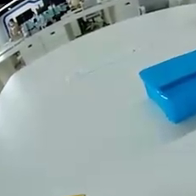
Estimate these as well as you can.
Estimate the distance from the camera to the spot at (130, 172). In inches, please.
9.3 inches
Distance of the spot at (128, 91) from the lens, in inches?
15.6 inches
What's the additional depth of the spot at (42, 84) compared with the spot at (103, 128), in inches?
12.6 inches
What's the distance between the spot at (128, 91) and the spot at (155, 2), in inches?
93.7 inches
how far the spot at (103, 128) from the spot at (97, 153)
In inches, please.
2.2 inches
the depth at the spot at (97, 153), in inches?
11.5 inches
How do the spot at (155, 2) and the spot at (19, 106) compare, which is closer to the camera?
The spot at (19, 106)
